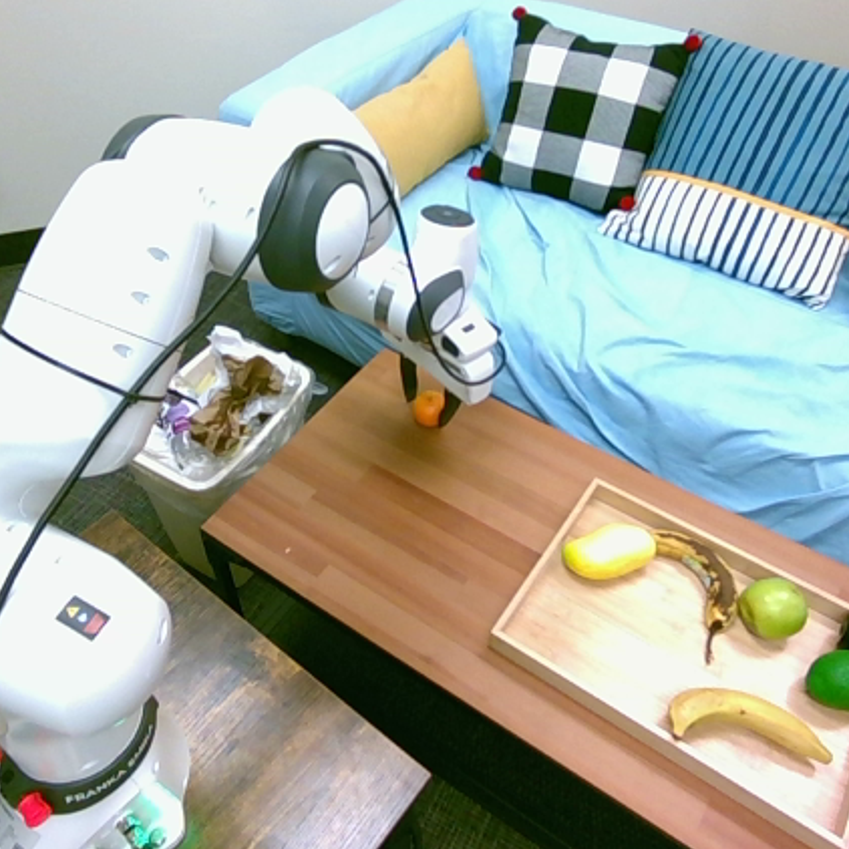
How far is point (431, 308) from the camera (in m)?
0.951
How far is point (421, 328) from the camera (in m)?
0.961
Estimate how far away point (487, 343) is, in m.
1.074
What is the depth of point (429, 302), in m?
0.948
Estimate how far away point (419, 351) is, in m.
1.162
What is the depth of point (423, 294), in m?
0.949
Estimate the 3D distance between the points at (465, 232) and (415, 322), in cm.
13.0
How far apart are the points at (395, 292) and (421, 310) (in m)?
0.039
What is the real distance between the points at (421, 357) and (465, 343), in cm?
11.6
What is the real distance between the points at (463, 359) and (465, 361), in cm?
0.5
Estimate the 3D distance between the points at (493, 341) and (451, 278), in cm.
14.4
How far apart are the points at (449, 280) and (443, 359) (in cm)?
17.9
